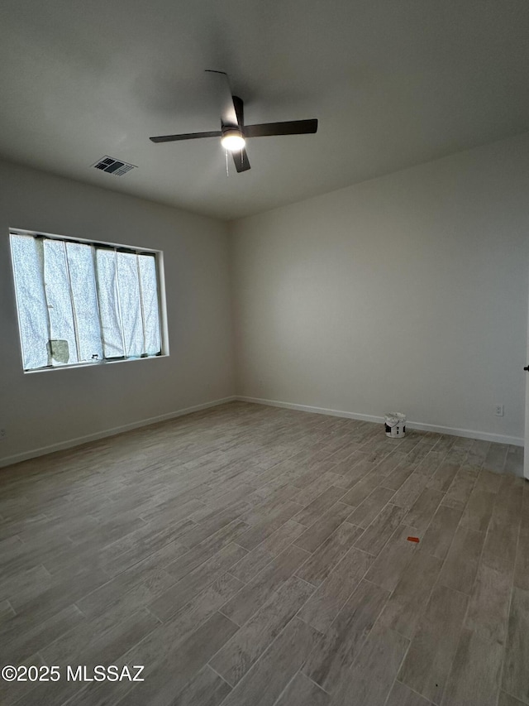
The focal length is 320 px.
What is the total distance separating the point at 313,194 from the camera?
435cm

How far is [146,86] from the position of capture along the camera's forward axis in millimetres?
2258

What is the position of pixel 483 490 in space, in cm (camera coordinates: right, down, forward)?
(168, 105, 245)

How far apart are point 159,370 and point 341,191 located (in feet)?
11.5

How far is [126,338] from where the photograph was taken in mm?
4312

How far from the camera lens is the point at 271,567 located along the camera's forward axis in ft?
5.79

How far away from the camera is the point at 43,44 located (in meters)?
1.91

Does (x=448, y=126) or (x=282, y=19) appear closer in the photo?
(x=282, y=19)

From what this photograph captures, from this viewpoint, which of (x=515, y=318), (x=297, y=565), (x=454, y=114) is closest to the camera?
(x=297, y=565)

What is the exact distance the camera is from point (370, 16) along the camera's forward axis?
70.9 inches

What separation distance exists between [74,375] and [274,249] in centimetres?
327

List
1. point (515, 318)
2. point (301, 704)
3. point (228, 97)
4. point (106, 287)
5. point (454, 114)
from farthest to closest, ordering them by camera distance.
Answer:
point (106, 287), point (515, 318), point (454, 114), point (228, 97), point (301, 704)

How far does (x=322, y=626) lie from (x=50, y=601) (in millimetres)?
1358

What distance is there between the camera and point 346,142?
3055 millimetres

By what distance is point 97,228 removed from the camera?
3.88 metres

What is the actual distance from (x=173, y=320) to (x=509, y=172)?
429 cm

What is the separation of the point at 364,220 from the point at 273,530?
364 cm

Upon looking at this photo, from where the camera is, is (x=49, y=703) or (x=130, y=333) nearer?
(x=49, y=703)

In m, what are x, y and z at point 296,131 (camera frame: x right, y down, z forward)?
(0.23, -1.58, 2.27)

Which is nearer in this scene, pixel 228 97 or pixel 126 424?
pixel 228 97

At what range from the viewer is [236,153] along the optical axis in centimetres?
254

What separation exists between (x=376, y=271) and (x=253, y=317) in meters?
2.16

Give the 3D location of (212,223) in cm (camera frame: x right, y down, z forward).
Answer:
(-87, -214, 526)
